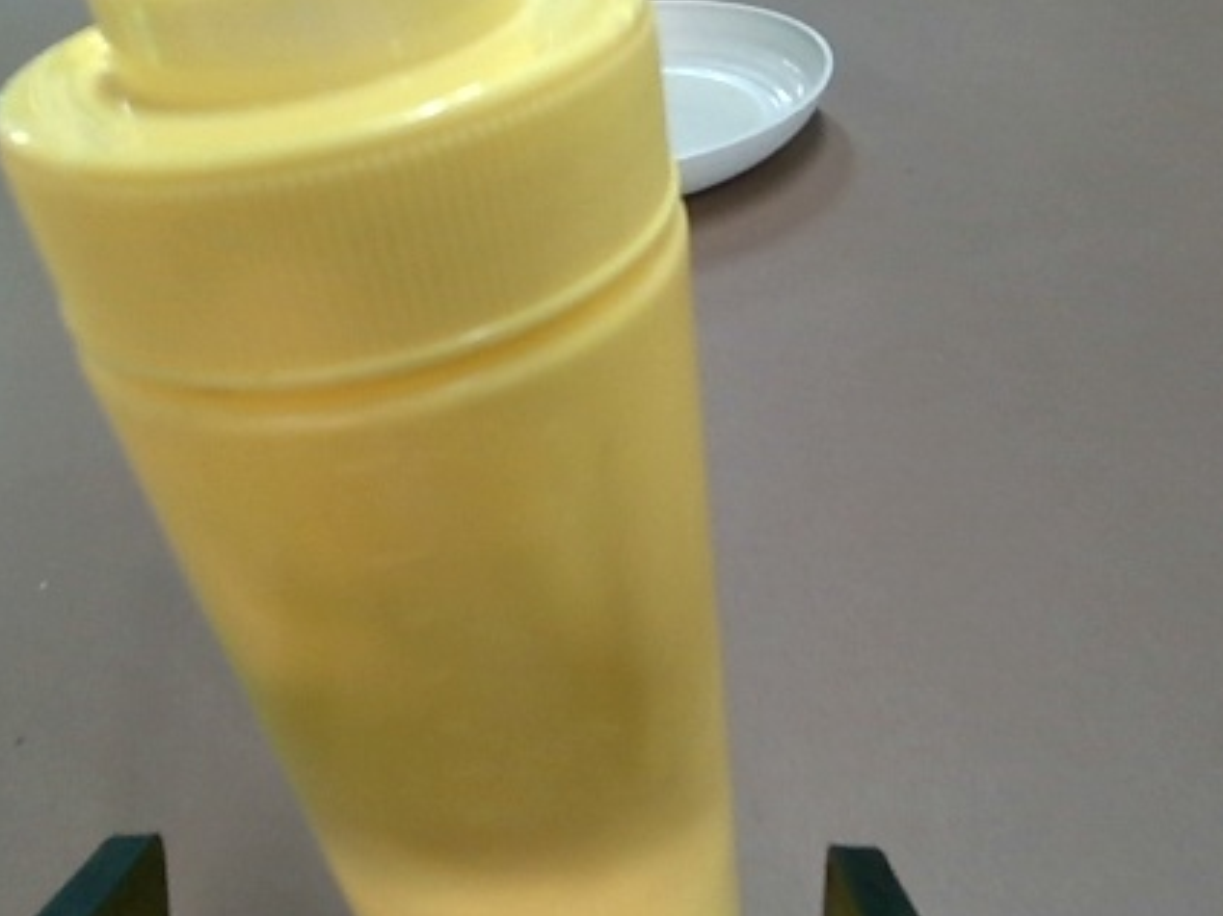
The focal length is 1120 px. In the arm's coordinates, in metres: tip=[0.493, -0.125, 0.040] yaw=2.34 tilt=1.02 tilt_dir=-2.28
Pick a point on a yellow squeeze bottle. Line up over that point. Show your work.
Yellow squeeze bottle: pixel (345, 177)
Spot straight below the gripper: (505, 870)
Gap right in the picture ≈ 0.009 m (as if seen from straight overhead; perspective puts the point's pixel left of the landing spot)
Gap up in the picture ≈ -0.015 m (as if seen from straight overhead; perspective puts the point's pixel above the landing spot)
Picture right, in the arm's axes = (cos(yaw), sin(yaw)) = (cos(2.34), sin(2.34)) = (-0.696, 0.718)
Picture up, in the arm's axes = (-sin(yaw), cos(yaw)) = (-0.718, -0.696)
Move = gap right × picture right + gap up × picture up = 0.009 × (-0.696, 0.718) + (-0.015) × (-0.718, -0.696) = (0.005, 0.017) m
New position = tip + move = (0.493, -0.125) + (0.005, 0.017) = (0.498, -0.108) m
Distance to move = √(0.005² + 0.017²) = 0.018 m
Already lined up (within 0.02 m)? 0.018 < 0.02, so yes
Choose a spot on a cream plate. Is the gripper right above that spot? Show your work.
Cream plate: pixel (741, 67)
Spot straight below the gripper: (505, 870)
Gap right in the picture ≈ 0.083 m
Gap up in the picture ≈ 0.412 m
Picture right, in the arm's axes = (cos(yaw), sin(yaw)) = (cos(2.34), sin(2.34)) = (-0.696, 0.718)
Picture up, in the arm's axes = (-sin(yaw), cos(yaw)) = (-0.718, -0.696)
Move = gap right × picture right + gap up × picture up = 0.083 × (-0.696, 0.718) + 0.412 × (-0.718, -0.696) = (-0.354, -0.227) m
New position = tip + move = (0.493, -0.125) + (-0.354, -0.227) = (0.139, -0.352) m
Distance to move = √((-0.354)² + (-0.227)²) = 0.421 m
Lined up (within 0.02 m)? 0.421 ≥ 0.02, so no
